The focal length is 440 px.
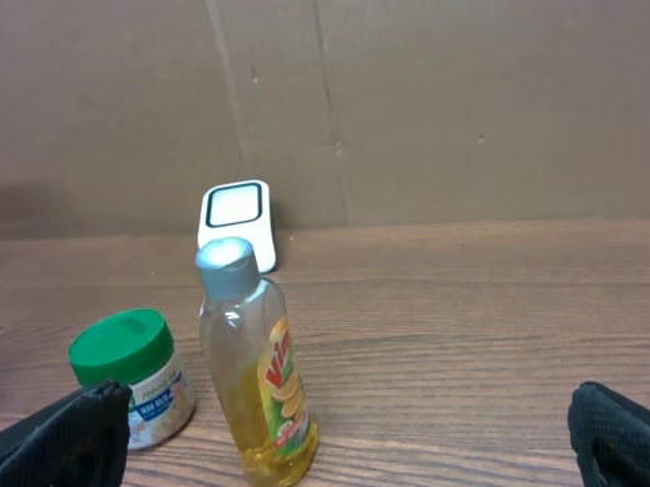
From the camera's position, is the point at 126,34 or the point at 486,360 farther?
the point at 126,34

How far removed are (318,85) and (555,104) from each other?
0.300 meters

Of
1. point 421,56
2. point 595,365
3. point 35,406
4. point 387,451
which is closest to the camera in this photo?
point 387,451

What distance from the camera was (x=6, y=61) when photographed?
27.79 inches

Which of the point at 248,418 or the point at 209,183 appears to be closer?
the point at 248,418

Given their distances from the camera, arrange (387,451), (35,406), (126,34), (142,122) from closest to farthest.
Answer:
(387,451) → (35,406) → (126,34) → (142,122)

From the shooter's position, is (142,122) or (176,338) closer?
(176,338)

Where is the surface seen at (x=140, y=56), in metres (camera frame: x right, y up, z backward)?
(-0.259, 0.265, -0.637)

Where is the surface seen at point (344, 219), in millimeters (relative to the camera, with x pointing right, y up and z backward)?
(31, 36, -661)

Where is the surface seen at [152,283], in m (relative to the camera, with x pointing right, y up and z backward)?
(-0.223, -0.052, -0.591)

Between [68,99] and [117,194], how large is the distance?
0.158m

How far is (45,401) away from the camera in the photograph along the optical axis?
40.9cm

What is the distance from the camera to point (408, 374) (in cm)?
35.8

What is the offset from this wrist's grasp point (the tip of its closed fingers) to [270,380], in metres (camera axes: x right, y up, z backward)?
(-0.039, -0.045, -0.162)

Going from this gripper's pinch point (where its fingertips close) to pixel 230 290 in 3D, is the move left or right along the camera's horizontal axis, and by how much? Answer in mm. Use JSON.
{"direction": "left", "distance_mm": 56}

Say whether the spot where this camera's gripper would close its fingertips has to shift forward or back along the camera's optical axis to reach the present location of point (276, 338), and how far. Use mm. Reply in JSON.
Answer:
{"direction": "forward", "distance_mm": 159}

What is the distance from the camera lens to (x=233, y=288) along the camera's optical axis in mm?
236

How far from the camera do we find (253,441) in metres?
0.271

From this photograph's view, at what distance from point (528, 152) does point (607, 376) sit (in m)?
0.319

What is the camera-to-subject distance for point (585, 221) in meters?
0.552

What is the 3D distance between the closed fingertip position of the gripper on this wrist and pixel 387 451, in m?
0.232

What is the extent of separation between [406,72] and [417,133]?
0.078 metres

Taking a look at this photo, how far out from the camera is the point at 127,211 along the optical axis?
771 millimetres

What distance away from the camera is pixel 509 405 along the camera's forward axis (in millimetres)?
311

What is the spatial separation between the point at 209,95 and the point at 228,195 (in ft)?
0.502

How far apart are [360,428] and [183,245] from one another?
46.5cm

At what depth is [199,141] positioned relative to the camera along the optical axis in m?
0.671
